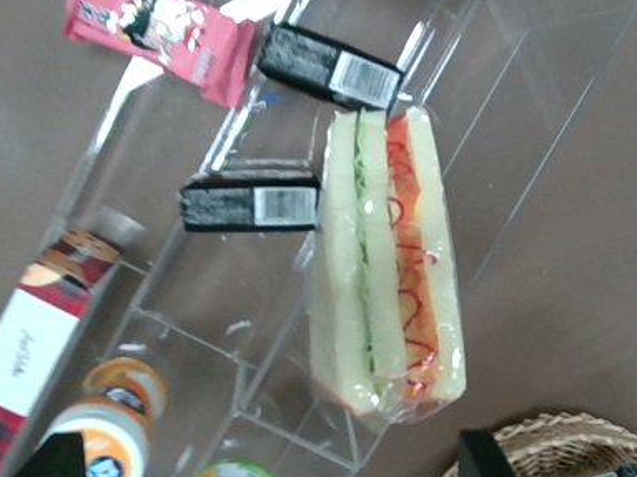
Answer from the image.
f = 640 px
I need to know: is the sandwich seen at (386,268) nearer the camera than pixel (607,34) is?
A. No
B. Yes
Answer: B. Yes
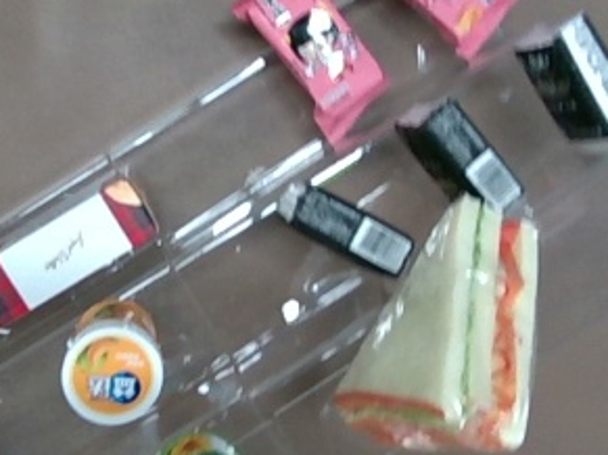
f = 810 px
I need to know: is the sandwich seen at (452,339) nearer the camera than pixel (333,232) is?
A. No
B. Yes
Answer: B. Yes
